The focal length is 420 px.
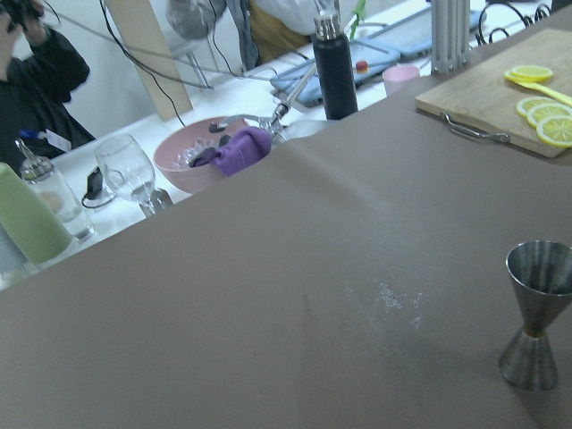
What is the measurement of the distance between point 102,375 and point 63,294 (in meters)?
0.166

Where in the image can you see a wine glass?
[125,170]

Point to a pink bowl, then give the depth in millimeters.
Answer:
(198, 178), 738 millimeters

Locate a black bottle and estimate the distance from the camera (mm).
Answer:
(333, 67), 807 mm

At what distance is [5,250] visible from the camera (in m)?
0.628

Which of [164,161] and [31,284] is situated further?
[164,161]

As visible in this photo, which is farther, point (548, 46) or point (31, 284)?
point (548, 46)

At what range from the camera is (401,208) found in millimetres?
510

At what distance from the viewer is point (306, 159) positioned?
645 mm

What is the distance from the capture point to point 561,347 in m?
0.334

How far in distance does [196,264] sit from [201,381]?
165 millimetres

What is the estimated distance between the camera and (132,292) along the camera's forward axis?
1.672 ft

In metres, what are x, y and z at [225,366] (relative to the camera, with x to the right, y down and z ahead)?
(-0.058, 0.143, 0.396)

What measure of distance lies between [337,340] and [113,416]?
21.9cm

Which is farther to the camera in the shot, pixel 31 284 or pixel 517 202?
pixel 31 284

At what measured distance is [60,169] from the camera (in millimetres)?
1097

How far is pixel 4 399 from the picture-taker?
0.429 m

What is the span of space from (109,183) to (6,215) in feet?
0.473

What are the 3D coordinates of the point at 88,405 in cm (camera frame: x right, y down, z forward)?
(-19.2, 18.2, 40.0)

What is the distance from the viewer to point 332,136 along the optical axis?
68.3 cm
